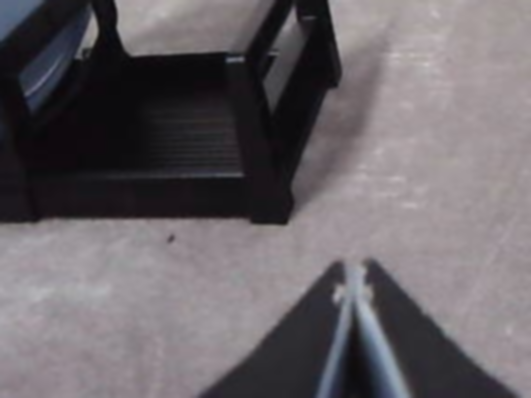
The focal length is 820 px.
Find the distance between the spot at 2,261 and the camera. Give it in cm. 36.6
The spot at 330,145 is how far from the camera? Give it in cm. 37.9
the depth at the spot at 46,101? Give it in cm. 39.5
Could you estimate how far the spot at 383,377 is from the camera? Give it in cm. 9.8
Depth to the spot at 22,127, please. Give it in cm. 36.5
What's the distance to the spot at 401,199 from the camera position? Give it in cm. 33.7
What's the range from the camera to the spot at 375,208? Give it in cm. 33.7
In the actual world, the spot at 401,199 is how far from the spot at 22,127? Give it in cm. 16.4
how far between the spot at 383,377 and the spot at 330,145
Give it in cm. 28.5
